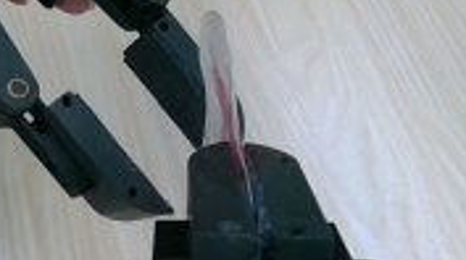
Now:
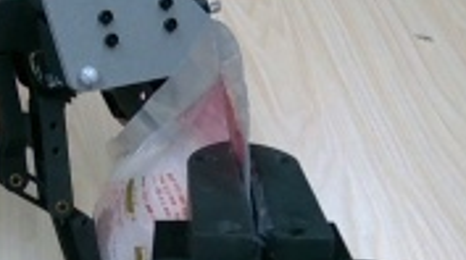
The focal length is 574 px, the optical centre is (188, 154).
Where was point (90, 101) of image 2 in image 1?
[36, 52]
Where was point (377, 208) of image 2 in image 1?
[405, 164]
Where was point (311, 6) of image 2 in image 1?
out of view
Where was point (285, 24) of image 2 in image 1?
out of view
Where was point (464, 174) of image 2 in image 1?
out of view
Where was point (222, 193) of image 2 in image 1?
on the gripper
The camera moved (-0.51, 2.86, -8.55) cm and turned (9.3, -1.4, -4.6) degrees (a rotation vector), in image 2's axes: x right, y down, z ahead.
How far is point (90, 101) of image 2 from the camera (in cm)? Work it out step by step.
In image 1: (36, 52)
Lens distortion: small
With the camera's turn undone = (36, 52) rotated by (-9.3, 1.4, 4.6) degrees = (58, 135)
Shift in y = 135 - 101 = 34 px
Pixels from centre = 135 - 154 = -19 px
Depth = (focal length * move down - pixels from centre * move ahead) / shift = (574 * 2.86 - (-19) * (-8.55)) / 34 = (1641.64 - 162.45) / 34 = 1479.19 / 34 = 43.5 cm
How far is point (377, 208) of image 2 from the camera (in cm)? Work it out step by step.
In image 1: (405, 164)
Lens distortion: small
With the camera's turn undone = (405, 164) rotated by (-9.3, 1.4, 4.6) degrees = (420, 277)
Shift in y = 277 - 208 = 69 px
Pixels from centre = 277 - 154 = 123 px
Depth = (focal length * move down - pixels from centre * move ahead) / shift = (574 * 2.86 - 123 * (-8.55)) / 69 = (1641.64 - (-1051.65)) / 69 = 2693.29 / 69 = 39.0 cm
